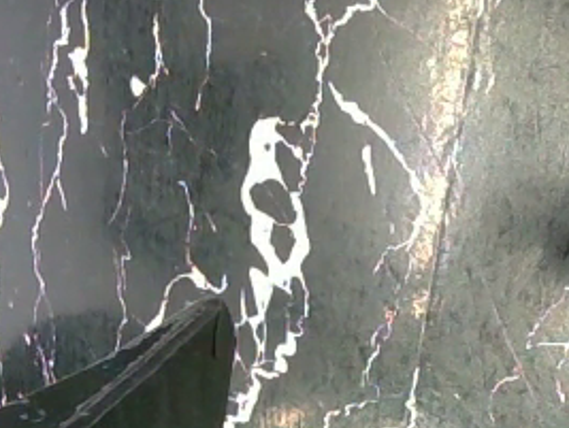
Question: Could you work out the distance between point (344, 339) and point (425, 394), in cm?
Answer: 2.6 cm.

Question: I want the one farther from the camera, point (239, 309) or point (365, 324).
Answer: Point (239, 309).

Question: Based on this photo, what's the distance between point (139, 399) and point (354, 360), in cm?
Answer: 10.4 cm.

